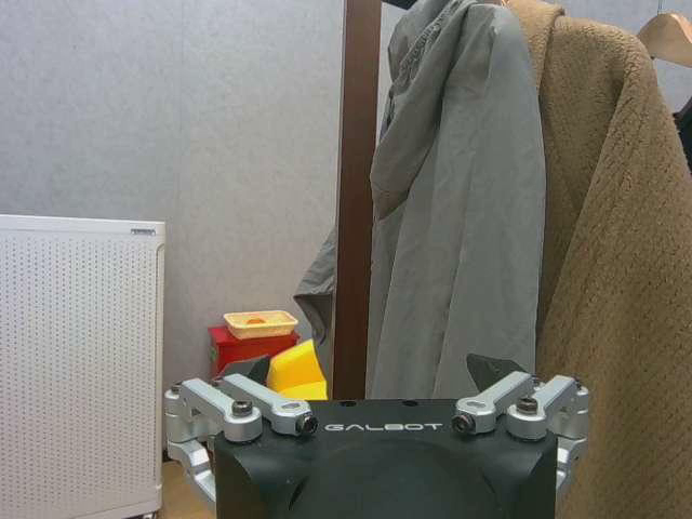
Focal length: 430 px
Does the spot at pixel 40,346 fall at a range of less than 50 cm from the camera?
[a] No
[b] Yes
a
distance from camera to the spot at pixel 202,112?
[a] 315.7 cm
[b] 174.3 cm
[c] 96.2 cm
b
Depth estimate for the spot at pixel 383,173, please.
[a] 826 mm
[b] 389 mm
b
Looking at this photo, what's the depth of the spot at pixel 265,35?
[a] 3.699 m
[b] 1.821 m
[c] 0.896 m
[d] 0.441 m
b
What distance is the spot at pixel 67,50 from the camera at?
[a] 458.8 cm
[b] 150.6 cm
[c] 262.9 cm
b
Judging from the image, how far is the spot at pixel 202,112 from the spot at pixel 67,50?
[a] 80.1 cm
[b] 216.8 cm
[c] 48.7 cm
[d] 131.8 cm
c
